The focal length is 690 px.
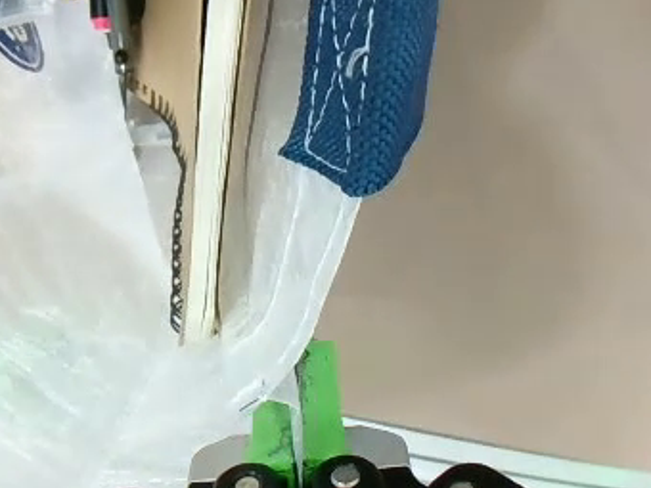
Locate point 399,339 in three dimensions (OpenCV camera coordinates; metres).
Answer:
(0.041, 0.054, 0.384)

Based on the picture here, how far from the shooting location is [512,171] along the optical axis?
335mm

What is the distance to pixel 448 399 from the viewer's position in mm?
397

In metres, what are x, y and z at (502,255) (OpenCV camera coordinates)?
(0.093, 0.006, 0.354)

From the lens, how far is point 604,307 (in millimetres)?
359

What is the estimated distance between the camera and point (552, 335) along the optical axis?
37.1 centimetres

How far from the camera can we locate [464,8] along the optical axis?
0.31 m

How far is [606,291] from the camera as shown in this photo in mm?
355

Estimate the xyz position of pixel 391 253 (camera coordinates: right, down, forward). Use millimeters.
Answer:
(35, 5, 363)

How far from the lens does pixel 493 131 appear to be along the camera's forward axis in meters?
0.33

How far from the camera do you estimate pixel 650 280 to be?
349mm

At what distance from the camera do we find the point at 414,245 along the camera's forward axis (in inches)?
14.14
